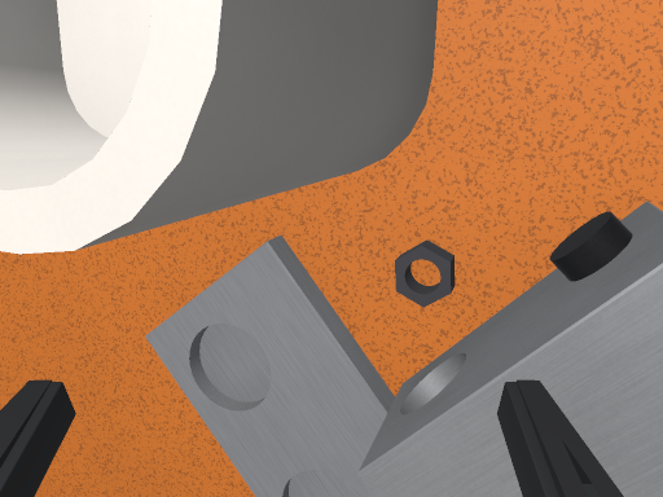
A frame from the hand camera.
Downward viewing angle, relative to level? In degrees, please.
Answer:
66 degrees.
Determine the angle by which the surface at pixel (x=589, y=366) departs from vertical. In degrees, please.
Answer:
90 degrees.
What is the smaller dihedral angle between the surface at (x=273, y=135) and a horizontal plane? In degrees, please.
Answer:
90 degrees.
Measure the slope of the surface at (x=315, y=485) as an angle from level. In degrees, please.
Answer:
0 degrees.
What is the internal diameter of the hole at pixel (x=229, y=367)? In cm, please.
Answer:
3 cm.
